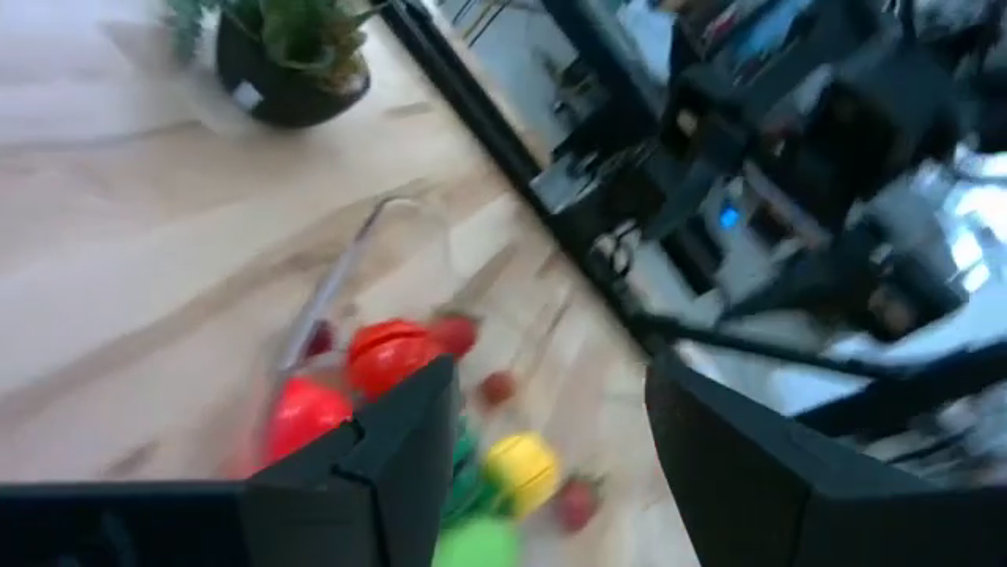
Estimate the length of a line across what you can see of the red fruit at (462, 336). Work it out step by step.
Real span ≈ 3.1 cm
Endpoints: (443, 317), (473, 347)
Apparent span = √((473 - 443)² + (347 - 317)²) = 42 px
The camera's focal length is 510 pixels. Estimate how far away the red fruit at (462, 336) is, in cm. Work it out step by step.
Depth = focal length · real span / apparent span = 510 · 3.1 / 42 = 37.6 cm
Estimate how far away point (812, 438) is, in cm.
7.0
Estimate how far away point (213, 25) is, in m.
0.338
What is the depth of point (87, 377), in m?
0.210
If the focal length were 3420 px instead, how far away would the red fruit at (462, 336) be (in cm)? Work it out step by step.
Depth = focal length · real span / apparent span = 3420 · 3.1 / 42 = 252.4 cm
